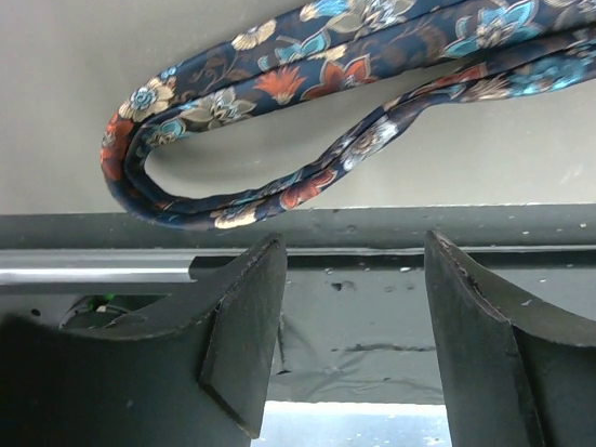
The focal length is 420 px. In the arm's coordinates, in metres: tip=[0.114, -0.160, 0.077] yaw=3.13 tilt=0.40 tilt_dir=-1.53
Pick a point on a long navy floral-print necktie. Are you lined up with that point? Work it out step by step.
Long navy floral-print necktie: pixel (516, 2)
Spot straight below the gripper: (357, 163)
Gap right in the image: about 0.063 m
Gap up in the image: about 0.074 m
Image right, in the arm's axes = (cos(yaw), sin(yaw)) = (cos(3.13), sin(3.13)) = (-1.000, 0.012)
Image up, in the arm's axes = (-sin(yaw), cos(yaw)) = (-0.012, -1.000)
Move = gap right * image right + gap up * image up = 0.063 * (-1.000, 0.012) + 0.074 * (-0.012, -1.000) = (-0.064, -0.073) m
New position = tip + move = (0.114, -0.160) + (-0.064, -0.073) = (0.050, -0.233) m
Length of the move = sqrt((-0.064)^2 + (-0.073)^2) = 0.097 m
Lined up (within 0.02 m)? 0.097 >= 0.02, so no
